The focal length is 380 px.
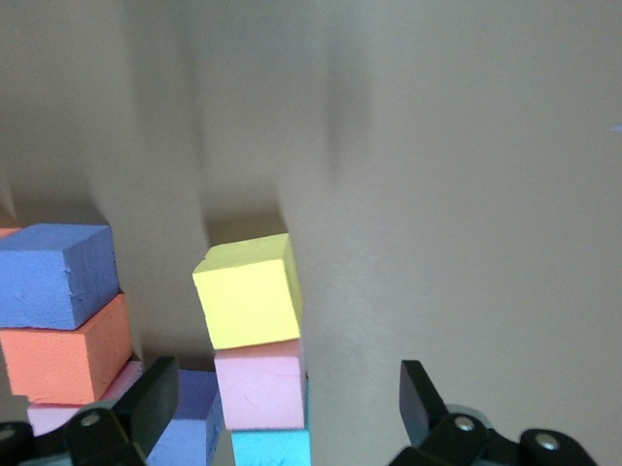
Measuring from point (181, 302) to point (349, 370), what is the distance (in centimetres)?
15.6

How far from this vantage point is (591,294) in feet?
1.01

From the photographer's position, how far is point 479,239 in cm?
29.5

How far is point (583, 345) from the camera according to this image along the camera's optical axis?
323mm

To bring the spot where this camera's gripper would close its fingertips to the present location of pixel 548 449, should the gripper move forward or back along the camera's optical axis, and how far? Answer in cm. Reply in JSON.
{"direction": "back", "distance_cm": 7.2}

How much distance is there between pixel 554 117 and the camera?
0.880ft

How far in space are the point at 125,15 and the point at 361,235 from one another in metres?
0.22

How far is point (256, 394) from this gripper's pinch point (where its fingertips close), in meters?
0.10

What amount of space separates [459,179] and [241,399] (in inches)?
8.65

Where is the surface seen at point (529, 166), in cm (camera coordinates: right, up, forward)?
(16.0, 5.3, 27.8)

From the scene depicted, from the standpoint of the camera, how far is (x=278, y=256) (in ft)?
0.78

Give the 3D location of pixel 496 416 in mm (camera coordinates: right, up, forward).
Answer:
(169, -167, 346)

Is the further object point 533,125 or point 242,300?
point 533,125

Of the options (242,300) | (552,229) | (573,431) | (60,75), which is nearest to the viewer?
(242,300)

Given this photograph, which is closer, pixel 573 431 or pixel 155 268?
pixel 155 268

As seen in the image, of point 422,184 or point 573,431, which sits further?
point 573,431

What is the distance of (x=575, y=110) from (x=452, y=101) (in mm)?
89

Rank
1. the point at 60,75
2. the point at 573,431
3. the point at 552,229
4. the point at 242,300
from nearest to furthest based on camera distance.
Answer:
1. the point at 242,300
2. the point at 60,75
3. the point at 552,229
4. the point at 573,431

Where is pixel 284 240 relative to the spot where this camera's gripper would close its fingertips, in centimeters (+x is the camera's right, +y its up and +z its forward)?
(-1.2, 6.0, 11.3)

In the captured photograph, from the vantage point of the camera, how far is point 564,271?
30.3cm

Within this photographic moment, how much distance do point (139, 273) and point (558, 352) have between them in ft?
1.19

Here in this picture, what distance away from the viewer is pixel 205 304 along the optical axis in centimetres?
23.9

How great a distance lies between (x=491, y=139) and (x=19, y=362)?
1.223ft

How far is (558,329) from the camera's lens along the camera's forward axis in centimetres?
31.9

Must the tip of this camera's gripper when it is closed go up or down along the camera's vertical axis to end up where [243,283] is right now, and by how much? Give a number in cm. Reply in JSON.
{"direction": "up", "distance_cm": 3.3}

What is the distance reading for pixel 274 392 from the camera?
9.64 inches

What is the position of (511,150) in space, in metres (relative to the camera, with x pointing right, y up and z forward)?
(0.145, 0.063, 0.275)
